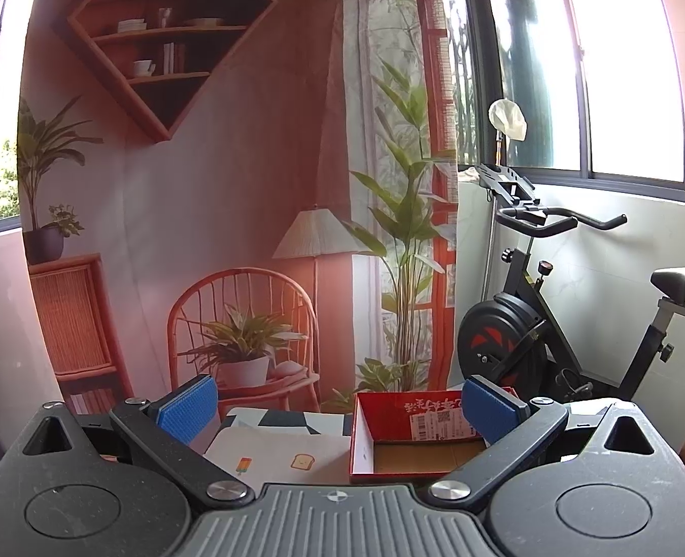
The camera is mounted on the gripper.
Roughly how much farther back than the patterned cloth near 273,452 is the exercise bike near 549,330? Report lengths in cm.
47.6

From where the camera sits, does the surface at 160,272 lie nearer than the open red cardboard box near 416,433?
No.

the depth at the surface at 342,151? Report lengths in cm.
96.6

In this image, which is closer: the surface at 73,67 or the surface at 388,22?
surface at 73,67

Give the depth of the surface at 197,196 relative to the camera. Report lengths in cm.
83.7

